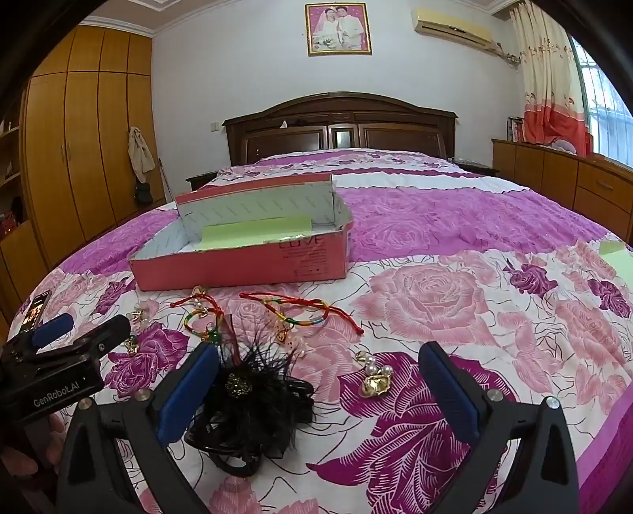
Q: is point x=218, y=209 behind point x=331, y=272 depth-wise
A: Yes
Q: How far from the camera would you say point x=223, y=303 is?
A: The depth is 224 mm.
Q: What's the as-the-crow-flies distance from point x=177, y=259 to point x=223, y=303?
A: Roughly 75 mm in a straight line.
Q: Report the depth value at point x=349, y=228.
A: Depth: 246 mm.
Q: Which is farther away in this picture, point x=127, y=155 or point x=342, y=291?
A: Point x=127, y=155 is deeper.
